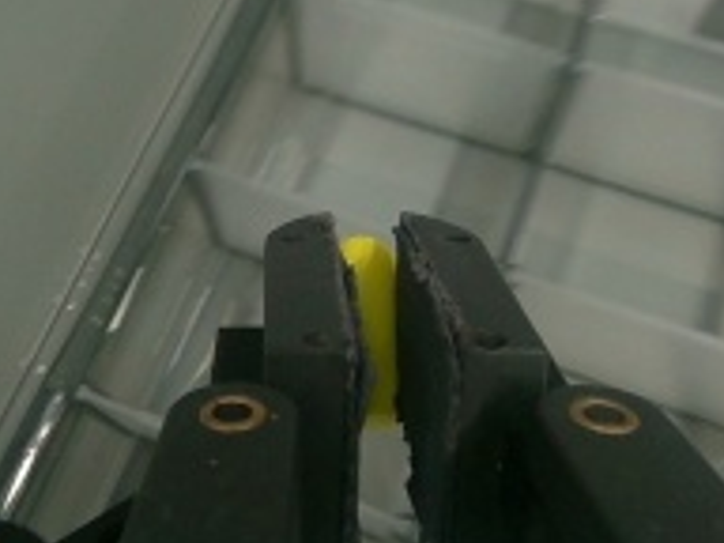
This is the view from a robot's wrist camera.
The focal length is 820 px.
**Question:** For this image, determine the depth of the point at [507, 216].
**Answer:** 203 millimetres

**Question:** distance camera the point at [514, 145]
**Answer:** 205 millimetres

**Question:** In this picture, how far from the camera is the point at [439, 141]?
**Answer:** 210 millimetres

**Question:** Under 100 millimetres from the camera, the point at [616, 213]?
**Answer:** no

**Question:** What's the additional depth of the point at [277, 88] compared with the point at [480, 484]?
**Answer:** 139 millimetres

